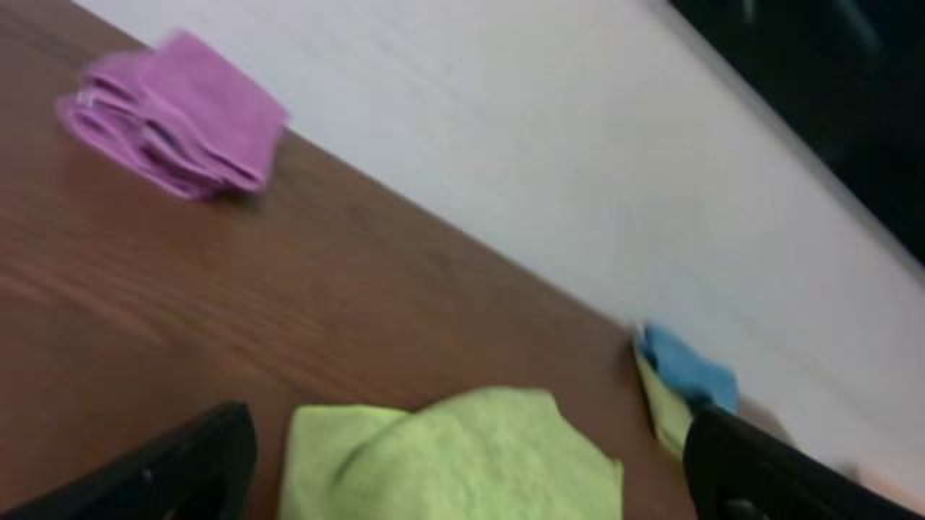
1. To get the tool pointing straight at the cloth located at x=483, y=457, which way do I go and by how much in mm?
right by 13 millimetres, down by 217 millimetres
2. What is the remaining forward travel for the fingers to reach the cloth located at x=483, y=457 in mm?
approx. 182 millimetres
